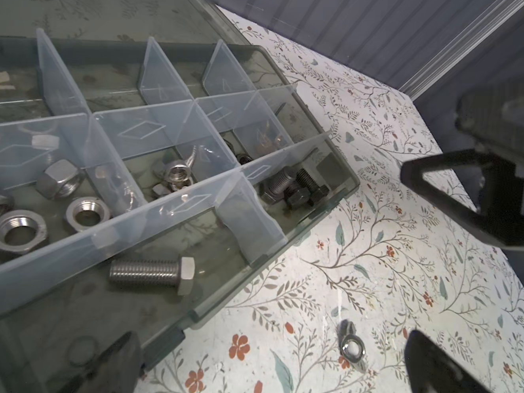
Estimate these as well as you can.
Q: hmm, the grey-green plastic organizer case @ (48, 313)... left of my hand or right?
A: Left, judging by the image.
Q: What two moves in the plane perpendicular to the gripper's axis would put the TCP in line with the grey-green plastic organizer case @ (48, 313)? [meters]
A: It's 0.124 meters left and 0.034 meters down in the gripper's frame.
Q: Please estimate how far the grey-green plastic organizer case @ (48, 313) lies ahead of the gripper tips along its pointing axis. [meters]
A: About 0.041 meters.
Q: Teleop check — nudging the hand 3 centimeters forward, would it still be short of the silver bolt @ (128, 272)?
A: yes
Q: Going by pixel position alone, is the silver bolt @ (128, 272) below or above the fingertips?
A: In the picture, the silver bolt @ (128, 272) is above the fingertips.
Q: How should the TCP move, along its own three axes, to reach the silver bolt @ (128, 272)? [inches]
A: Using the gripper's own axes, the move from the fingertips to the silver bolt @ (128, 272) is 3.5 inches left, 1.0 inches down and 2.5 inches forward.
